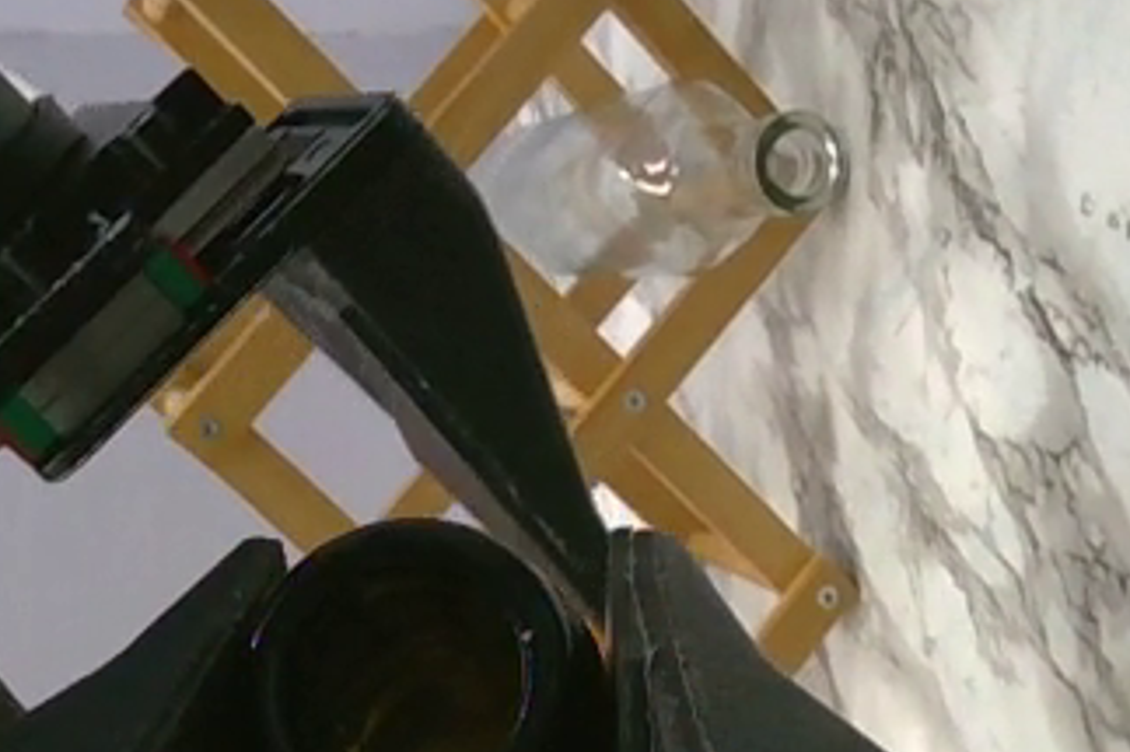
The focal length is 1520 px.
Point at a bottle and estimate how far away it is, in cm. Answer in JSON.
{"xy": [634, 187], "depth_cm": 54.4}
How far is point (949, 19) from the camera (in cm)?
47.4
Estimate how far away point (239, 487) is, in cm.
49.9
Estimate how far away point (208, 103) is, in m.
0.181
